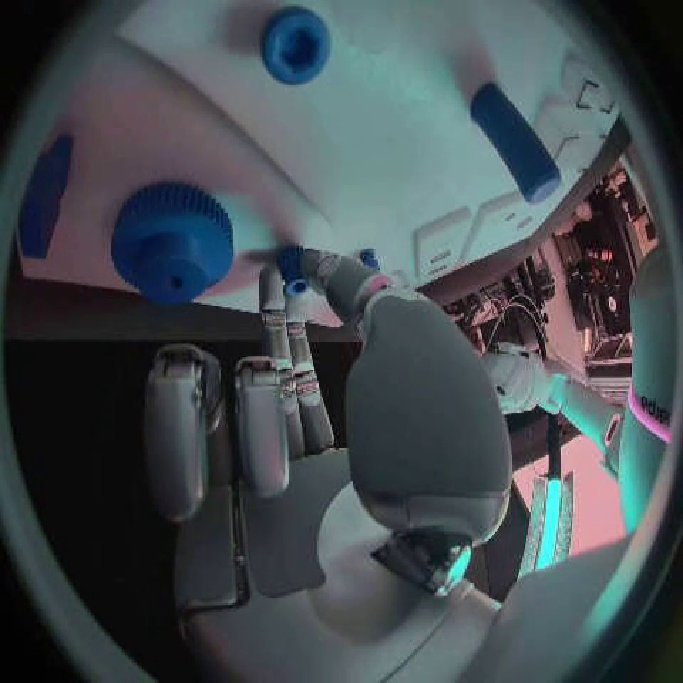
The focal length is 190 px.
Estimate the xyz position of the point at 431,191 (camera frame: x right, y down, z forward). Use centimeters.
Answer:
(6.1, -7.6, 10.0)

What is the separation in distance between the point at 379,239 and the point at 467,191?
7.6 cm

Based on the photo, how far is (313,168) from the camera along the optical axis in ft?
0.218

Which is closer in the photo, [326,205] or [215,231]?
[215,231]

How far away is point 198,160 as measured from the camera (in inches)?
1.85

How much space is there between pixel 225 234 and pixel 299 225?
0.143 feet

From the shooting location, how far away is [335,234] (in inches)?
4.67

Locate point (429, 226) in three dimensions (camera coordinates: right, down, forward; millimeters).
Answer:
(77, -75, 137)

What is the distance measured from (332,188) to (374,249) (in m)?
0.082

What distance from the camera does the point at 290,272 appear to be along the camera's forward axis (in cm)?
11.4

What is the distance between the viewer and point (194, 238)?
0.206 ft

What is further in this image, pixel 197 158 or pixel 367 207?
pixel 367 207

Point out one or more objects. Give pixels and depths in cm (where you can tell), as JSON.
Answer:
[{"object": "blue gear", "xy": [171, 242], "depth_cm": 5.6}, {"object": "blue cap-shaped peg", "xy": [296, 43]}]

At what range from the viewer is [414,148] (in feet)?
0.226

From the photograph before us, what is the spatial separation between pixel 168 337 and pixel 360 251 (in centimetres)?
21.8

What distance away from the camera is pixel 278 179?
0.070m

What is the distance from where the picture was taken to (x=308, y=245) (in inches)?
4.78

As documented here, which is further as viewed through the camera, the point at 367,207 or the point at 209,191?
the point at 367,207
